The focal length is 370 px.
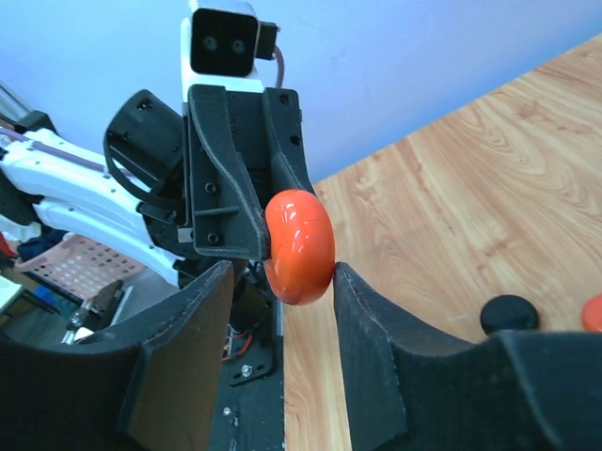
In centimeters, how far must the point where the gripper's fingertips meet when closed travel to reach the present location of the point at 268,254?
1.0

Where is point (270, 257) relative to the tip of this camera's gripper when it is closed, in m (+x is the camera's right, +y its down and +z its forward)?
(-0.005, -0.005, 0.005)

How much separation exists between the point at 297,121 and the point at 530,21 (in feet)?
1.933

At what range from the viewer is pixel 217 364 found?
12.3 centimetres

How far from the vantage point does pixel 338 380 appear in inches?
15.65

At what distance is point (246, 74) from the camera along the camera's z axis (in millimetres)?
244

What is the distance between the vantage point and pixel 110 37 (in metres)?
0.569

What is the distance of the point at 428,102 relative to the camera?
664 mm

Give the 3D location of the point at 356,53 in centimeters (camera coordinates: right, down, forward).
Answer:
(9.7, -28.7, 61.3)

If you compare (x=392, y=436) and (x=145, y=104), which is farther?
(x=145, y=104)

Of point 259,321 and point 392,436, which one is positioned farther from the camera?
point 259,321

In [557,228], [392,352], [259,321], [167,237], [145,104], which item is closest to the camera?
[392,352]

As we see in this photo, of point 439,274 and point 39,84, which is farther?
point 39,84

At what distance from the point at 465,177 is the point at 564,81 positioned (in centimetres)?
22.4

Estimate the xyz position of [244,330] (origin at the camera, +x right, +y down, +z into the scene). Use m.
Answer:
(-0.074, 0.148, 0.503)

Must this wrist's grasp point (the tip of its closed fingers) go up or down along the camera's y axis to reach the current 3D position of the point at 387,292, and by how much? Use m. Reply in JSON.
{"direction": "down", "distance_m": 0.065}

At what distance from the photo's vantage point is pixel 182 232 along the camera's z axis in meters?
0.325

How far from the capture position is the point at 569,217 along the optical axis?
1.271ft

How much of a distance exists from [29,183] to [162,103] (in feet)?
0.708

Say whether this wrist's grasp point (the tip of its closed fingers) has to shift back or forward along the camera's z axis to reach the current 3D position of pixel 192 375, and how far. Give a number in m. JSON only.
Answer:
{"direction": "back", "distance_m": 0.056}

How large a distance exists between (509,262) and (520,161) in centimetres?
17.0

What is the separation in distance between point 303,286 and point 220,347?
3.8 cm

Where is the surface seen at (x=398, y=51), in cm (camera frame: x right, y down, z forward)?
(16.9, -29.0, 61.3)

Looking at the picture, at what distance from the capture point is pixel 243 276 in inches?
19.18

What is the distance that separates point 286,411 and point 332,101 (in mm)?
507

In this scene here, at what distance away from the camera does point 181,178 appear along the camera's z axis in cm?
30.1

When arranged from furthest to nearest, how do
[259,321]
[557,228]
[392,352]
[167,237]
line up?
[259,321] → [557,228] → [167,237] → [392,352]
